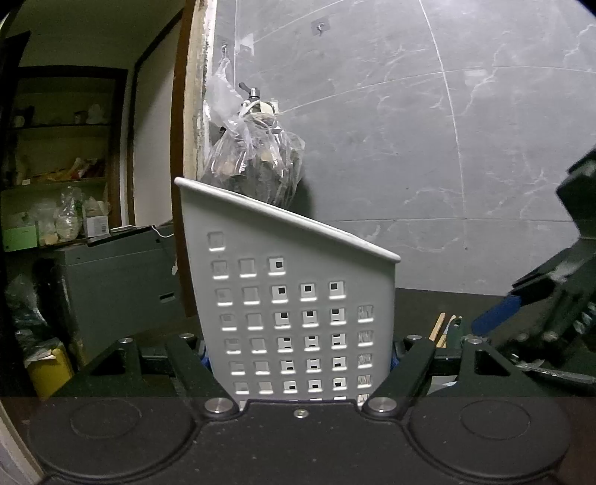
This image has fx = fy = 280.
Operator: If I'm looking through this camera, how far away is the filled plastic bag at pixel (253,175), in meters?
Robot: Looks like 0.489 meters.
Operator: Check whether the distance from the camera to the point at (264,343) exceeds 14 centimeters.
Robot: No.
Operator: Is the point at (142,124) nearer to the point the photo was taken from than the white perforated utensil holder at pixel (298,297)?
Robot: No.
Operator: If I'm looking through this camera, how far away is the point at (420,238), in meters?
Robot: Roughly 0.519 meters from the viewpoint.
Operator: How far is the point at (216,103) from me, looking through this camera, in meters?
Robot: Close to 0.657 meters.
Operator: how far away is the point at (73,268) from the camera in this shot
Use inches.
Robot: Roughly 28.2 inches.
